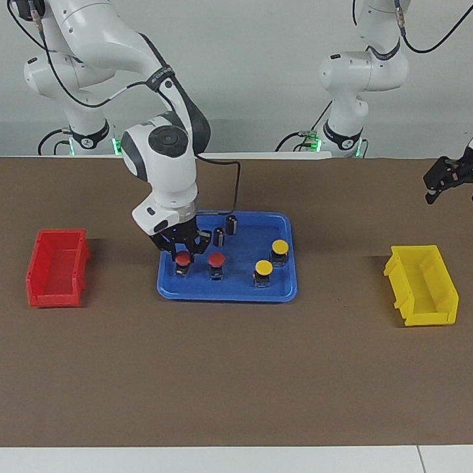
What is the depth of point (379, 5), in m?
0.97
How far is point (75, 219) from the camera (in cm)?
110.0
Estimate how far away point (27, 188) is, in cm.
115.9
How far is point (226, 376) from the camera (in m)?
0.86
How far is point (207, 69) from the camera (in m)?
1.68
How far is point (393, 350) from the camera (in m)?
0.90
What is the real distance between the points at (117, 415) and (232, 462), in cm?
24.3
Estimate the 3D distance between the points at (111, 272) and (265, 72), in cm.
114.4
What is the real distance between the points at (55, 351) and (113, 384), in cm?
15.4
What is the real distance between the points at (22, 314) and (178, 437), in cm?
45.6
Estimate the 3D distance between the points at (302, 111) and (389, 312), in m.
1.19
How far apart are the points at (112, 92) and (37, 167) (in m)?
0.70
